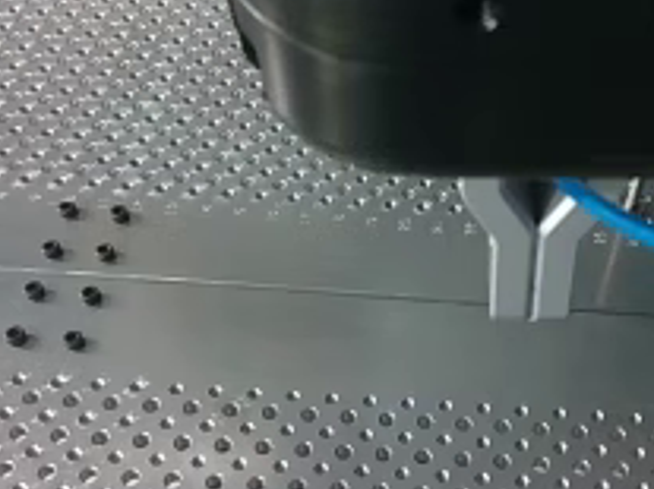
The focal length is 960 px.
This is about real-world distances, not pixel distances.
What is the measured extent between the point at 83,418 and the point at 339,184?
0.204 metres

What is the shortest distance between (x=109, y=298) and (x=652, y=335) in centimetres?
30.3

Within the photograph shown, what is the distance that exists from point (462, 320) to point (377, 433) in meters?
0.085

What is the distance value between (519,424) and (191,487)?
0.165 m

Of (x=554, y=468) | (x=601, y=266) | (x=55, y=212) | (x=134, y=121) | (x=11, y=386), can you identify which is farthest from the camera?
(x=134, y=121)

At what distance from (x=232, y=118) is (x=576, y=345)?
10.80 inches

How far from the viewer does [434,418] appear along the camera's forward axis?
0.494m

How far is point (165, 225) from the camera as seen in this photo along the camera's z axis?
58.6 centimetres

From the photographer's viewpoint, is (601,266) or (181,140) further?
(181,140)

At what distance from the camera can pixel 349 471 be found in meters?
0.477

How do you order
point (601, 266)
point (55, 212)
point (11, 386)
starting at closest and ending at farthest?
point (11, 386), point (601, 266), point (55, 212)

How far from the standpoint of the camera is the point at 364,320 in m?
0.535

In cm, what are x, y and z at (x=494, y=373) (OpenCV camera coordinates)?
(8.9, 7.0, 50.9)

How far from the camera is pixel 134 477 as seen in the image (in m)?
0.488

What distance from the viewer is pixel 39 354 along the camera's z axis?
20.91 inches

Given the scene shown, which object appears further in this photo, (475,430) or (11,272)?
(11,272)

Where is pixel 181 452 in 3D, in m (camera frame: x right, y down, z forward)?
(-0.071, 0.103, 0.489)

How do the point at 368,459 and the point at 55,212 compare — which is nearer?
the point at 368,459

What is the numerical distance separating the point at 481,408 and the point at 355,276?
110 mm

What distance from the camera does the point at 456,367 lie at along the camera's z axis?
51.2cm

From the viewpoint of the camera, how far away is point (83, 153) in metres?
0.628

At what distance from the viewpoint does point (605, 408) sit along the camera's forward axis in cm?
49.2

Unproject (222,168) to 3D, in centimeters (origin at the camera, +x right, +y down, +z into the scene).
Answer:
(-6.4, -4.7, 61.6)
